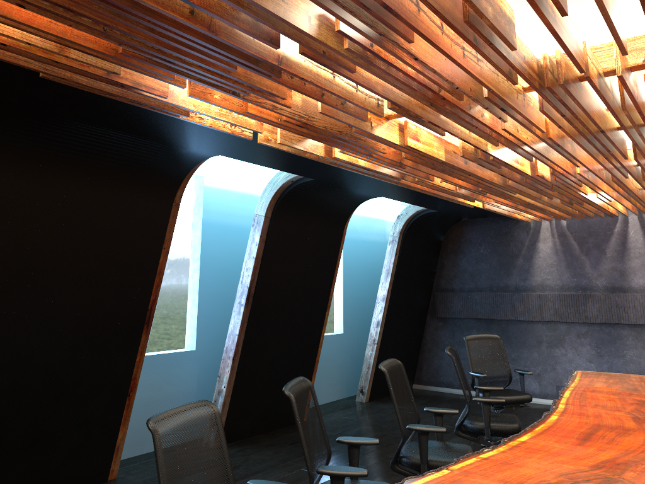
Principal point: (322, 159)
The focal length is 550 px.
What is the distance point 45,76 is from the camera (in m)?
2.95

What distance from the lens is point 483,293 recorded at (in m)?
9.79

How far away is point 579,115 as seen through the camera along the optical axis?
11.9 feet

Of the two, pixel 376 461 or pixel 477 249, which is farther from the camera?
pixel 477 249

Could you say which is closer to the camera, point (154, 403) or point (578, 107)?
point (578, 107)

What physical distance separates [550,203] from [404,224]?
8.32 ft

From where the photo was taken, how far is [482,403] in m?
5.19

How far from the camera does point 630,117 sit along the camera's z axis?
3.63m

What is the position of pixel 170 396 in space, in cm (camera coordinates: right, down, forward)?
(-181, 282, 657)

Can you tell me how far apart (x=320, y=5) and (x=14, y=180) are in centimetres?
326

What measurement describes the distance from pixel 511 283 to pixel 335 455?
4.76 metres

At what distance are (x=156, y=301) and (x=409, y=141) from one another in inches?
120

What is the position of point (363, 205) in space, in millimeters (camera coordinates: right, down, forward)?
(782, 886, 10638)

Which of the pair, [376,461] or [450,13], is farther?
[376,461]

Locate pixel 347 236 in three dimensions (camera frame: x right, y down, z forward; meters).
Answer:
(0.45, 1.41, 10.06)

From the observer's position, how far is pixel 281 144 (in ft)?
14.7

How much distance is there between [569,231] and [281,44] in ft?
25.8

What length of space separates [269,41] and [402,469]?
358 cm

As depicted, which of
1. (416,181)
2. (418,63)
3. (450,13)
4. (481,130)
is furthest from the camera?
(416,181)

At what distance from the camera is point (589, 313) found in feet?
28.7

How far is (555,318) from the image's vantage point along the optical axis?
9024mm

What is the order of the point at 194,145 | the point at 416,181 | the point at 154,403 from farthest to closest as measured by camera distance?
1. the point at 154,403
2. the point at 416,181
3. the point at 194,145

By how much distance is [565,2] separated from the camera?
89.7 inches
